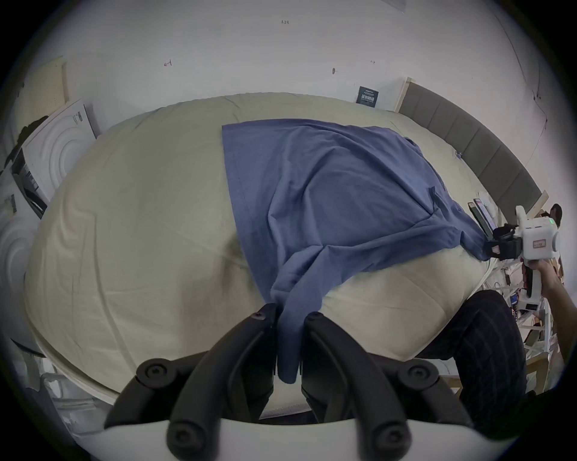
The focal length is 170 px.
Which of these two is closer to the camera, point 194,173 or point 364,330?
point 364,330

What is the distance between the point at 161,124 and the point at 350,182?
640mm

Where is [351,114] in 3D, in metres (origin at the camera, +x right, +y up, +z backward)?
(0.252, 0.470, -0.551)

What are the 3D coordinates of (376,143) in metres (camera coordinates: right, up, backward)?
(0.230, 0.232, -0.376)

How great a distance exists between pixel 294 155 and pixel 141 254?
0.315 metres

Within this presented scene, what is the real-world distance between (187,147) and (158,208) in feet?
0.604

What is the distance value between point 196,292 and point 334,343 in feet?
0.547

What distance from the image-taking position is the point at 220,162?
0.291m

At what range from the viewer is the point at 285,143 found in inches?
13.19

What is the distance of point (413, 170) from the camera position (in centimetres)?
34.2

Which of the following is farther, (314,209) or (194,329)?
(314,209)

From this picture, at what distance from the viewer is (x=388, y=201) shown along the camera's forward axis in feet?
0.872

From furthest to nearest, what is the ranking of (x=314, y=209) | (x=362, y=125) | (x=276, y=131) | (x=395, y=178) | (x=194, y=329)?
(x=362, y=125) → (x=276, y=131) → (x=395, y=178) → (x=314, y=209) → (x=194, y=329)

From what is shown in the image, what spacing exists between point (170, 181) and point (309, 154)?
27.2 centimetres

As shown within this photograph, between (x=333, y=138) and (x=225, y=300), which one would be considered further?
(x=333, y=138)

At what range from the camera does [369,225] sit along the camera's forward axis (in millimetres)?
235

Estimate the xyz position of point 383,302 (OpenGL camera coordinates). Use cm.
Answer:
(11.9, -9.0, -18.2)

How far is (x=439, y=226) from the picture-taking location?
0.230 m

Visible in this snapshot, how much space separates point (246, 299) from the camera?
0.567 ft

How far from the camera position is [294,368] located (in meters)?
0.085

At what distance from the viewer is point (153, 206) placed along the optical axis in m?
0.225

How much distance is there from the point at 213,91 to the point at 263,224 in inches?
40.58

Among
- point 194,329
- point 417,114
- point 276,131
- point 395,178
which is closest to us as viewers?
point 194,329
